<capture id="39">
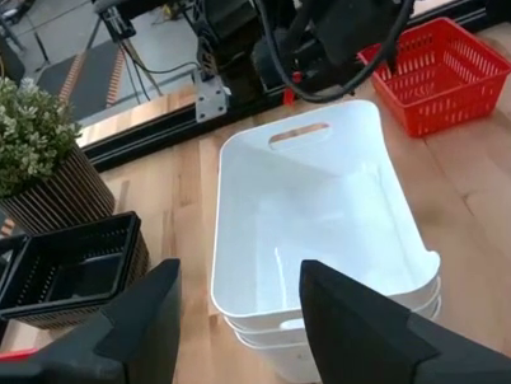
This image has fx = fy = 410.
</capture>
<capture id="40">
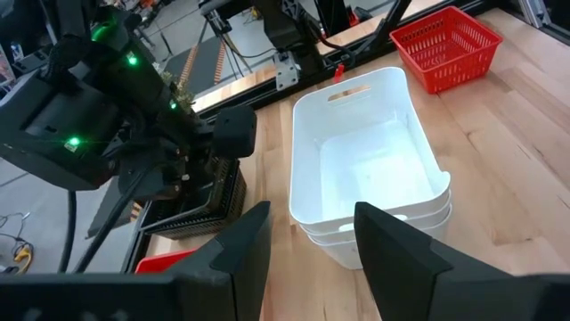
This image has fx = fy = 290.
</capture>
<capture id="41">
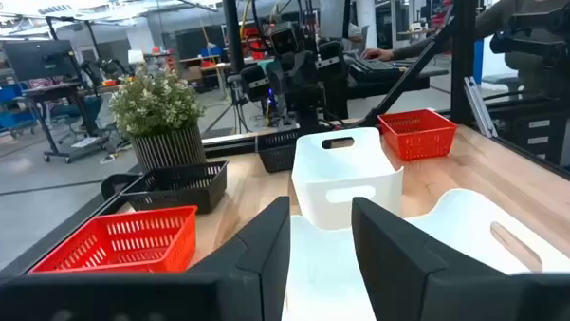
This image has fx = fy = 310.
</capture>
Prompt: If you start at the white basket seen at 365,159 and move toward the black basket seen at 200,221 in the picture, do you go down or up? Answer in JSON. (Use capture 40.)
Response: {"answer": "down"}

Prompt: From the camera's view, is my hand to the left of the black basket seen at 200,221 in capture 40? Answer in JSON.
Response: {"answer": false}

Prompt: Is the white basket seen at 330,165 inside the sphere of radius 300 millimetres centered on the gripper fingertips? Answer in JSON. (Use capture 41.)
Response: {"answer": false}

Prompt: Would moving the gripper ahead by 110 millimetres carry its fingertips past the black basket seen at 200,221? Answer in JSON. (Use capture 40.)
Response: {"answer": false}

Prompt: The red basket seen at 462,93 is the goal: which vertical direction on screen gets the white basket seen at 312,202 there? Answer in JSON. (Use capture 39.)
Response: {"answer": "up"}

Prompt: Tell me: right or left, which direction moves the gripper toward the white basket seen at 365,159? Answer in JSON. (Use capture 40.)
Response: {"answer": "right"}

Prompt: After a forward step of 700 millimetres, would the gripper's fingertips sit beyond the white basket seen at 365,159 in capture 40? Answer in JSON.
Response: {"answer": true}

